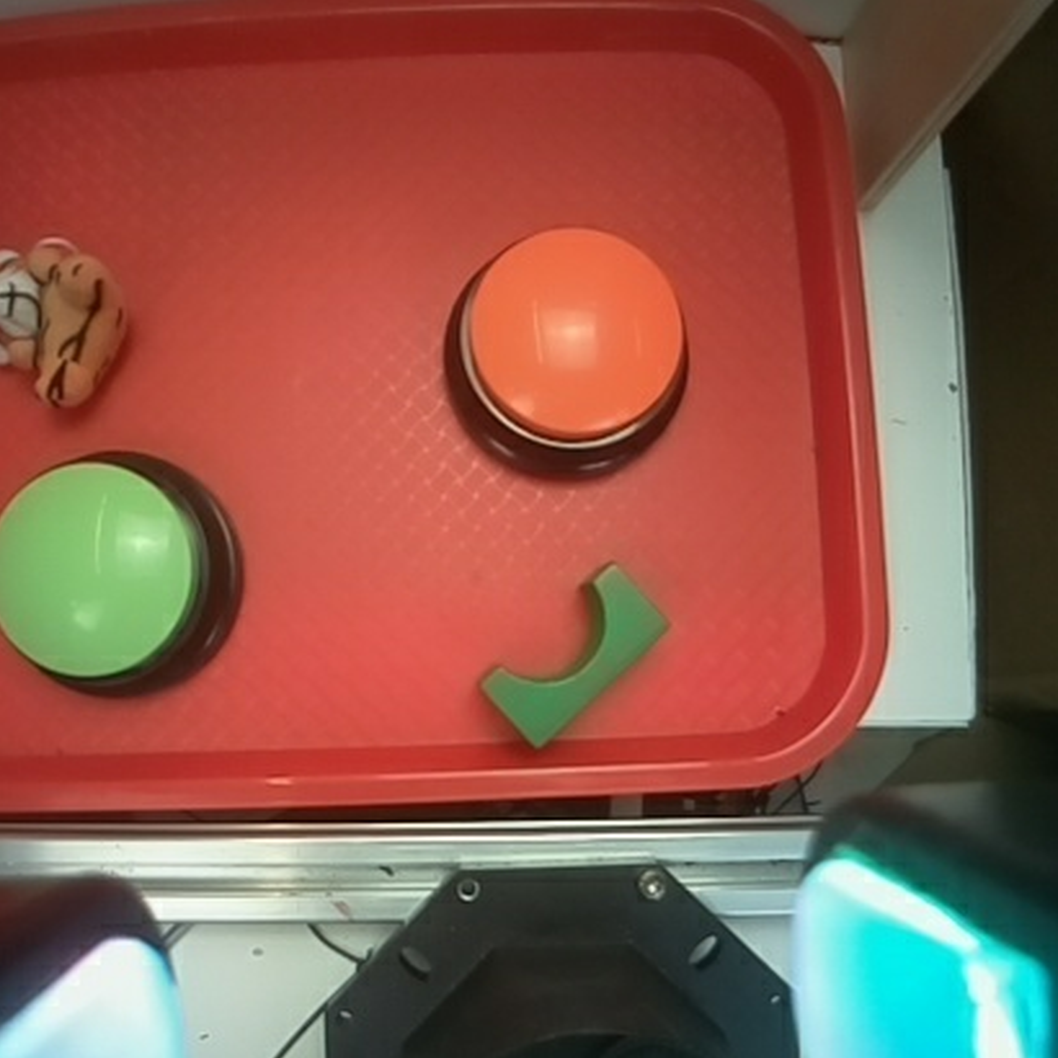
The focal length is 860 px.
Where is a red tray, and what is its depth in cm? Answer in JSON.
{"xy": [329, 125], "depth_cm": 31.4}
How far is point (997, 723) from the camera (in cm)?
32.4
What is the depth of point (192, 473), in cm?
30.5
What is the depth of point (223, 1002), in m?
0.301
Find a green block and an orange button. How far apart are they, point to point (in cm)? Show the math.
Green block: at (597, 672), depth ≈ 29.3 cm
Orange button: at (574, 339), depth ≈ 28.2 cm
Gap in the image plane ≈ 11.2 cm
Depth gap = 29.3 - 28.2 = 1.1 cm
Total distance = sqrt(gap in the image plane^2 + depth gap^2) = sqrt(11.2^2 + 1.1^2) = 11.3 cm
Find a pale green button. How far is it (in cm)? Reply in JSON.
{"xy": [101, 568], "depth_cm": 27.2}
